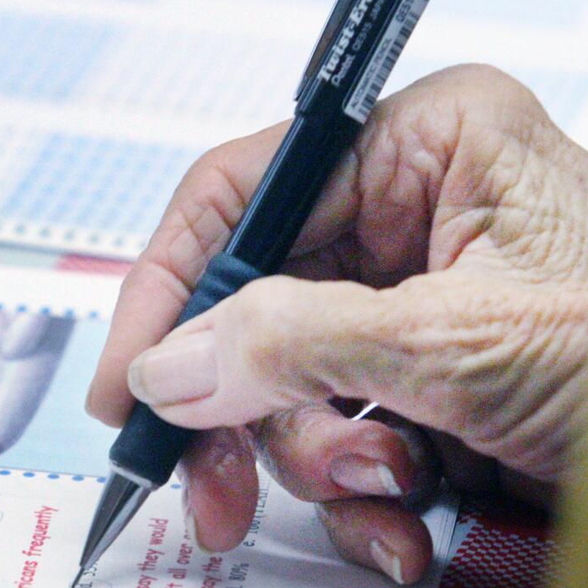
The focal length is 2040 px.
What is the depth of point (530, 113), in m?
0.340
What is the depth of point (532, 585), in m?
0.321
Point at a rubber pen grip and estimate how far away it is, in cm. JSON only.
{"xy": [146, 426], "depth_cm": 31.7}
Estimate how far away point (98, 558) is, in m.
0.318
